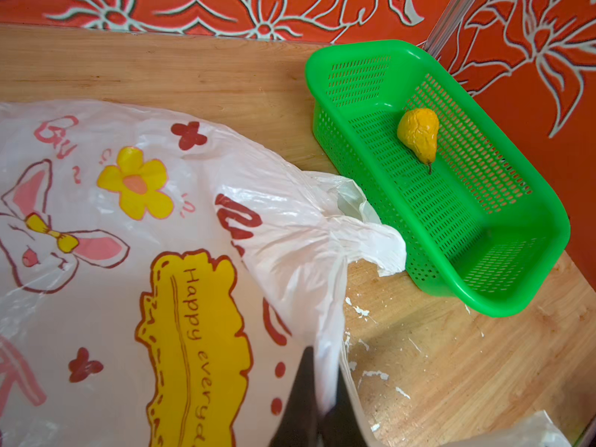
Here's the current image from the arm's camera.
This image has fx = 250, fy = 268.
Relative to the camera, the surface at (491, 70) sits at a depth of 53.3 centimeters.
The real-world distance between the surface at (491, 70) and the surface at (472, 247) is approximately 43.4 centimeters.
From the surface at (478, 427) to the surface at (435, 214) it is 25.7 centimeters.
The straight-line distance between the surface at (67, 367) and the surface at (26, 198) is 12.6 centimeters.
